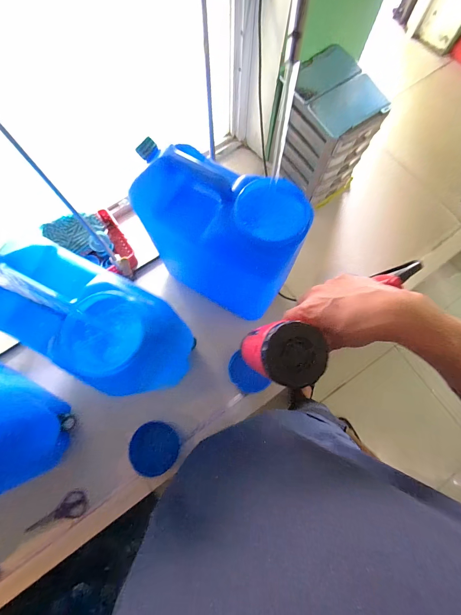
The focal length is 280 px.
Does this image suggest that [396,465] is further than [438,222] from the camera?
Yes

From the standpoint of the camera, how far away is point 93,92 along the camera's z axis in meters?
0.642

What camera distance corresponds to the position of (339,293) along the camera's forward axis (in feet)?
0.998

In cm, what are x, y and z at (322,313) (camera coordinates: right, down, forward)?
(10.1, 0.7, 30.5)

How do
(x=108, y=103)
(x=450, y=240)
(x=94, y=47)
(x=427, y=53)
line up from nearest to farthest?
(x=94, y=47) < (x=108, y=103) < (x=450, y=240) < (x=427, y=53)

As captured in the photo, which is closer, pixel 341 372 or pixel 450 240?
pixel 450 240

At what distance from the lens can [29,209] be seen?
0.720 m

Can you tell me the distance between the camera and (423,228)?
0.883 meters

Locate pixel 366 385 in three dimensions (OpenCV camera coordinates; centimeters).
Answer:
(65.1, 37.5, 132.7)

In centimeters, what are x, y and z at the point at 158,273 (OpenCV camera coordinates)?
(-21.7, -10.3, 83.6)

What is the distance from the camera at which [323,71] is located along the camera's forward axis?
65.7 centimetres

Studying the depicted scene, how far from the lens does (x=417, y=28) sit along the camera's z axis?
1065 mm

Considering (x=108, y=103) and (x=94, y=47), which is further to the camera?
(x=108, y=103)

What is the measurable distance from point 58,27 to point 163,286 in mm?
580

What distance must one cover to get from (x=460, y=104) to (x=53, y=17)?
1354mm

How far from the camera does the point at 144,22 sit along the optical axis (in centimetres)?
59.6

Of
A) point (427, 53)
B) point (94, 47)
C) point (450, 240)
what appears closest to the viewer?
point (94, 47)

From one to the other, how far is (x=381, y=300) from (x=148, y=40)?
30.16 inches

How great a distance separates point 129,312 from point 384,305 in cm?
44.0

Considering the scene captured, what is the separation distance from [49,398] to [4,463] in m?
0.134

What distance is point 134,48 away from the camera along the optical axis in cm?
62.2

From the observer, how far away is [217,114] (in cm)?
85.7

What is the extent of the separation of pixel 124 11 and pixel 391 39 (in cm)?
114.1
